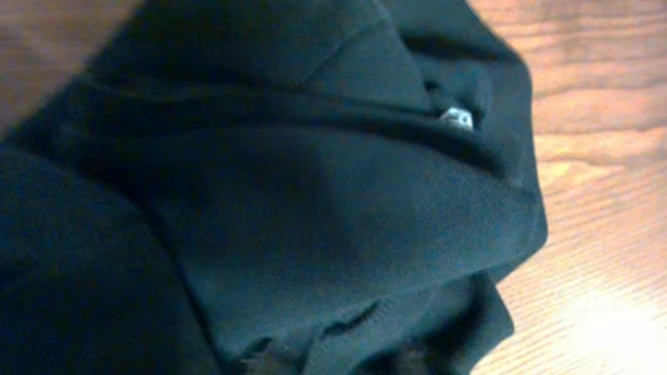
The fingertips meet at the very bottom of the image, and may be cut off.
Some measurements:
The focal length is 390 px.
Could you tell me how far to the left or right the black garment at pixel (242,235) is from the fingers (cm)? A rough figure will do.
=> left by 3
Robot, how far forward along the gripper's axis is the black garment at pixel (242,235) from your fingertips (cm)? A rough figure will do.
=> 4
